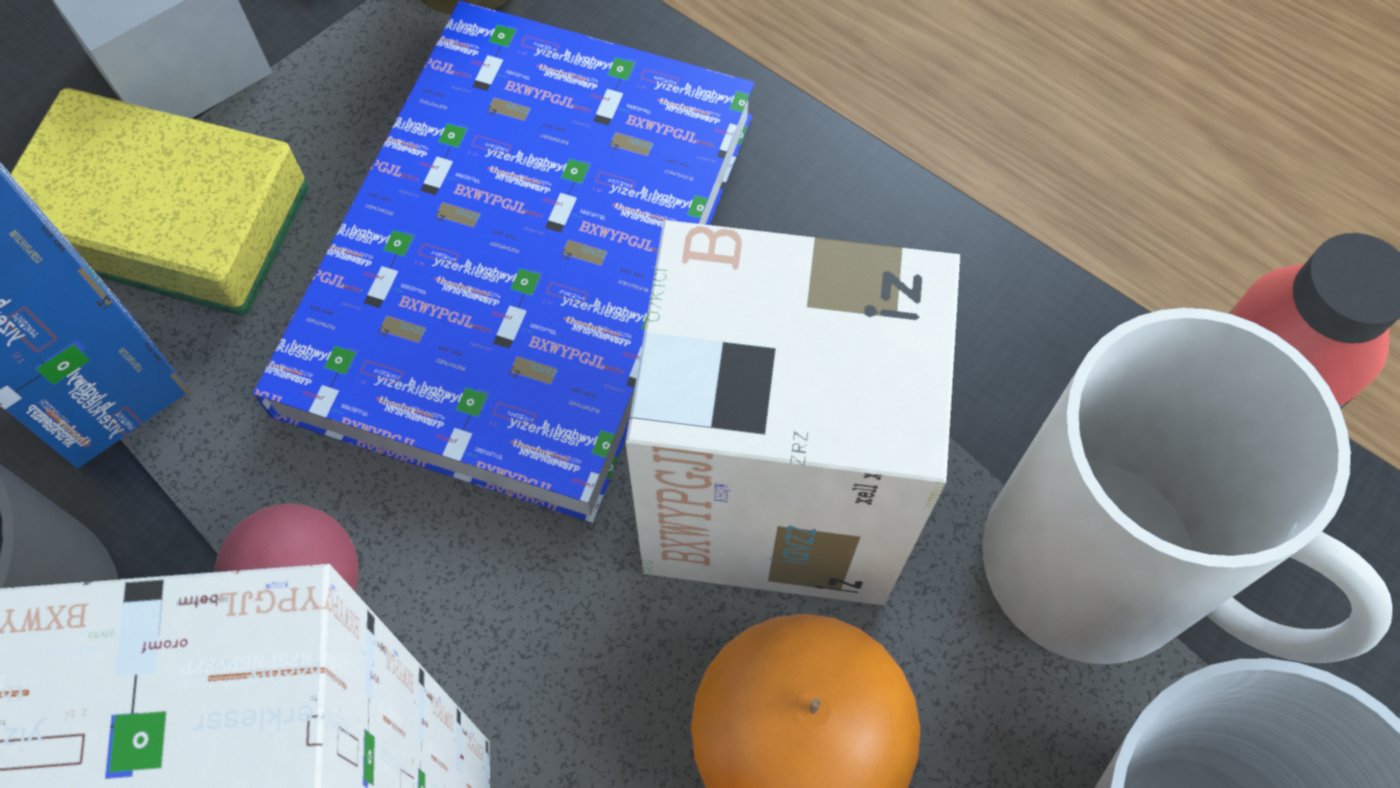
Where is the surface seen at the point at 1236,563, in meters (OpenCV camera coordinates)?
(0.138, 0.044, 0.333)

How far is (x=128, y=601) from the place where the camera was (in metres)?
0.24

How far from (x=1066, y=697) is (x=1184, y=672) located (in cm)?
4.1

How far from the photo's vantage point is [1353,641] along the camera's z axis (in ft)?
1.21

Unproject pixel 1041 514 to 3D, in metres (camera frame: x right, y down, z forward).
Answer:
(0.100, 0.035, 0.381)

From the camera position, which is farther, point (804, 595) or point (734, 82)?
point (734, 82)

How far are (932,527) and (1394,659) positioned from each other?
16.0 centimetres

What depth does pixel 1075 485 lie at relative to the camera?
349 millimetres

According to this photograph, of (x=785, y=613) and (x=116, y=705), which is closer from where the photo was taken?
(x=116, y=705)

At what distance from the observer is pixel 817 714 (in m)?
0.37

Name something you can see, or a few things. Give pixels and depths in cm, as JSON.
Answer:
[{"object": "box", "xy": [790, 409], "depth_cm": 34.1}, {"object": "book", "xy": [508, 259], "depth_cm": 47.5}]

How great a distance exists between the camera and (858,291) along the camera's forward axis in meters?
0.35

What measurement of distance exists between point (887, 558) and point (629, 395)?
0.11 m

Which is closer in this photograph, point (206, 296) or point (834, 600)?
point (834, 600)

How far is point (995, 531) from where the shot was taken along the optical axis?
0.43m

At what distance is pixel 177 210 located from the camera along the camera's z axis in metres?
0.47

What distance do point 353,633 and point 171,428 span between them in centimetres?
25.2

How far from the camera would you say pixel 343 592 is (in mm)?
250
